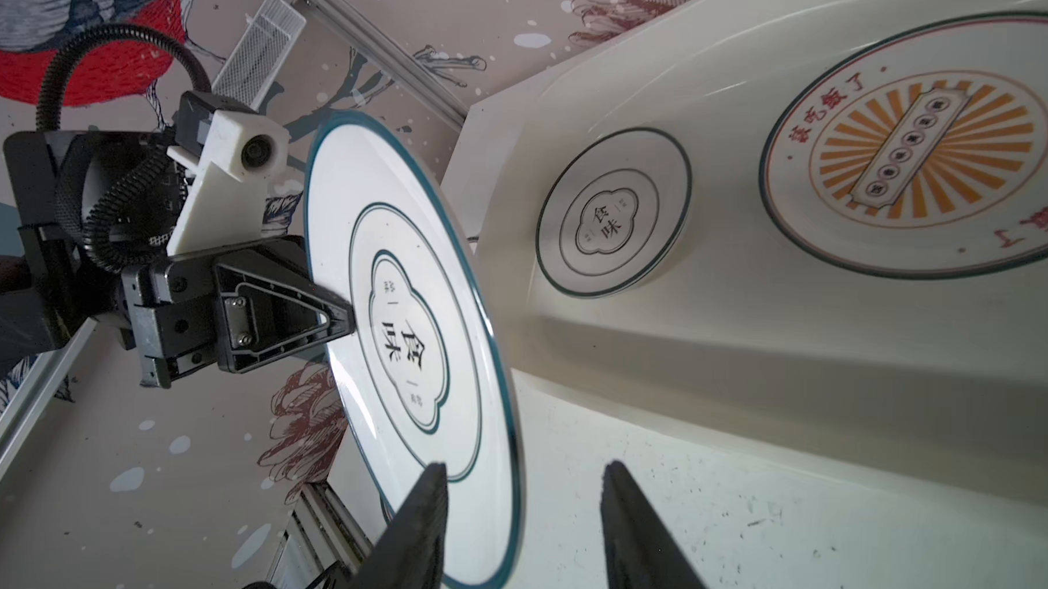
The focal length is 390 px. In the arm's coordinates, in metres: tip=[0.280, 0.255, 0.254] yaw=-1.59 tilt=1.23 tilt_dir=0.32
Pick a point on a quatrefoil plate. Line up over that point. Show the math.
Quatrefoil plate: at (613, 210)
Where the gripper would land: (787, 527)
Gap right in the image ~ -0.060 m
Gap up in the image ~ 0.260 m
Image right, in the arm's axes = (cos(yaw), sin(yaw)) = (cos(-1.59), sin(-1.59)) = (-0.019, -1.000)
Image up, in the arm's axes = (-sin(yaw), cos(yaw)) = (1.000, -0.019)
Move = gap right * image right + gap up * image up = -0.060 * (-0.019, -1.000) + 0.260 * (1.000, -0.019) = (0.261, 0.055) m
Goal = tip + move = (0.280, 0.255) + (0.261, 0.055) = (0.541, 0.310) m
Distance to move = sqrt(0.261**2 + 0.055**2) = 0.267 m
Lined up to begin with (within 0.02 m)? 0.267 >= 0.02, so no
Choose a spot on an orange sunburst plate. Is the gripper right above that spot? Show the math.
Orange sunburst plate: at (925, 157)
Where the gripper would land: (787, 527)
Gap right in the image ~ 0.151 m
Gap up in the image ~ 0.177 m
Image right, in the arm's axes = (cos(yaw), sin(yaw)) = (cos(-1.59), sin(-1.59)) = (-0.019, -1.000)
Image up, in the arm's axes = (-sin(yaw), cos(yaw)) = (1.000, -0.019)
Move = gap right * image right + gap up * image up = 0.151 * (-0.019, -1.000) + 0.177 * (1.000, -0.019) = (0.174, -0.154) m
Goal = tip + move = (0.280, 0.255) + (0.174, -0.154) = (0.454, 0.101) m
Distance to move = sqrt(0.174**2 + (-0.154)**2) = 0.232 m
Lined up (within 0.02 m)? 0.232 >= 0.02, so no
